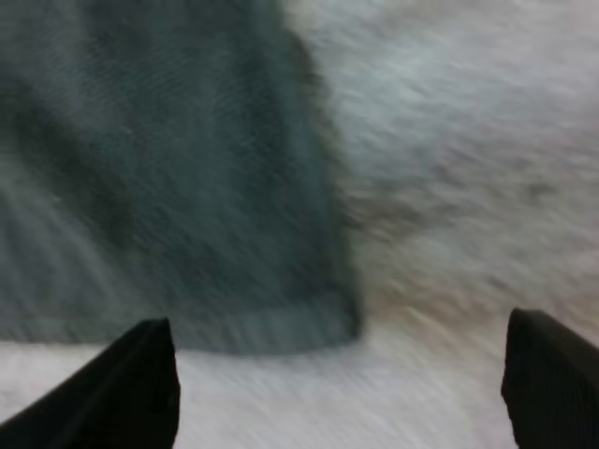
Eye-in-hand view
Which is nearer to the camera, would you say: the surface at 135,80 or the surface at 574,210?
surface at 574,210
Depth to the surface at 345,66, please. Measure in centimetres. Leave out the unit.
15.2
Which is more close to camera, the surface at 518,172 or the surface at 246,128?
surface at 518,172
Please tell me the depth of the surface at 82,252 as seen from the camera. Measure in centimetres. Leave out the unit.
22.0
What is the distance between the camera and the surface at 405,316? Measure in centimetres. Leave out the unit.
15.8
